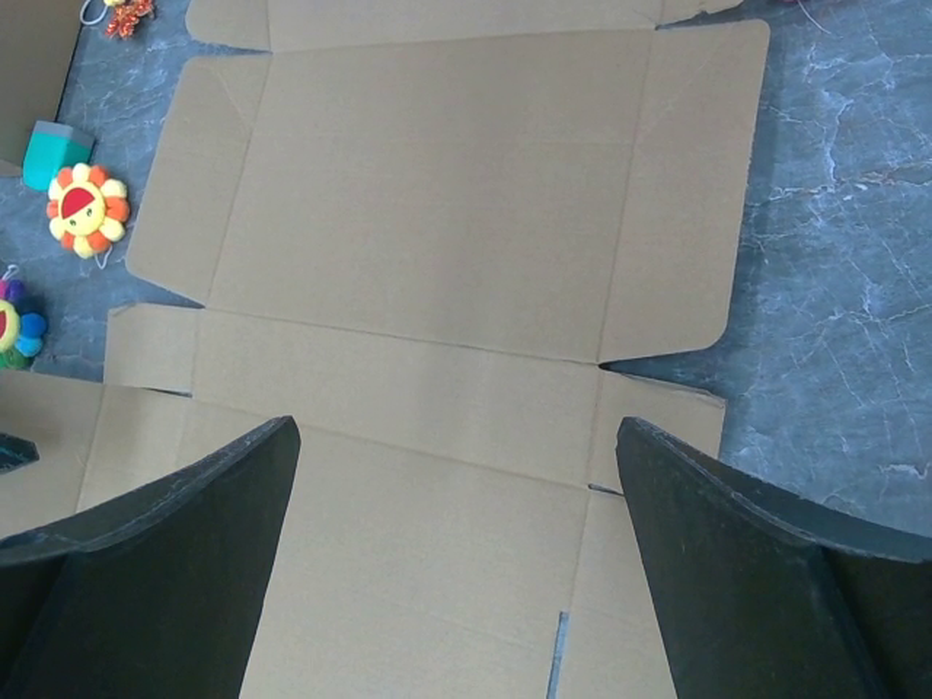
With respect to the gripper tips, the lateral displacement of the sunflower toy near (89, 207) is 10 inches to the left.
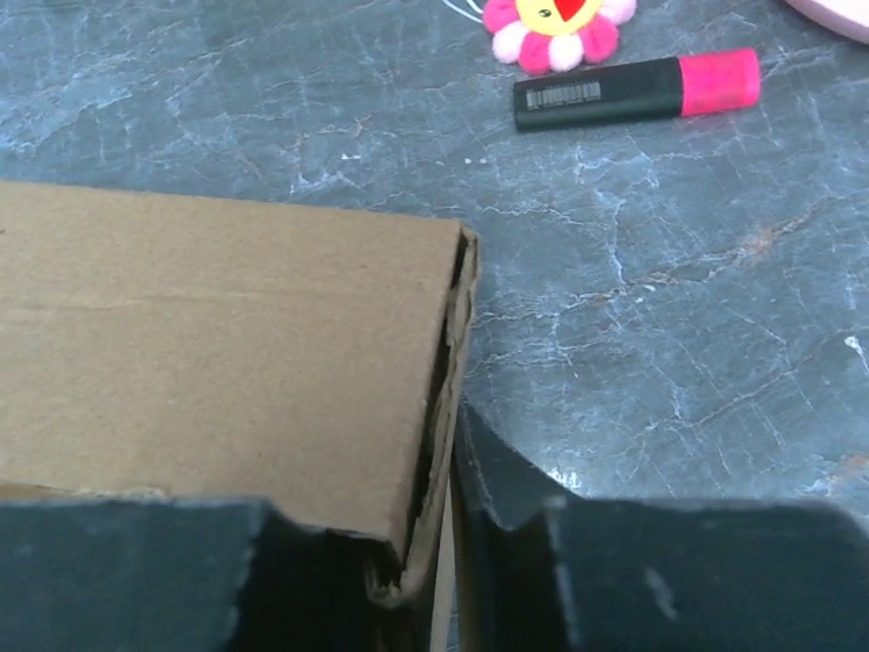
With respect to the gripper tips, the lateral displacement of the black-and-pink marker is 4 inches to the right.
